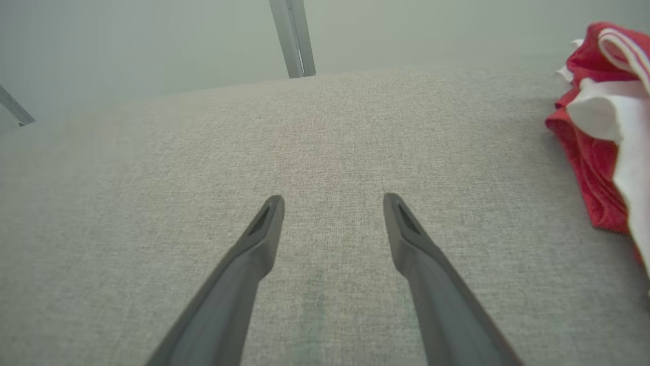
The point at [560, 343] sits 10 cm from the camera.
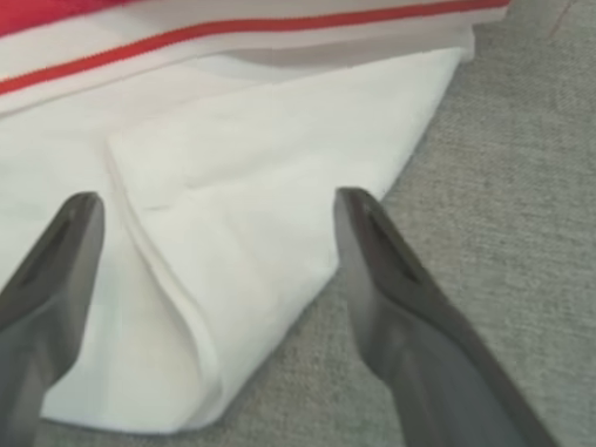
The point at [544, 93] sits 17 cm from the camera.
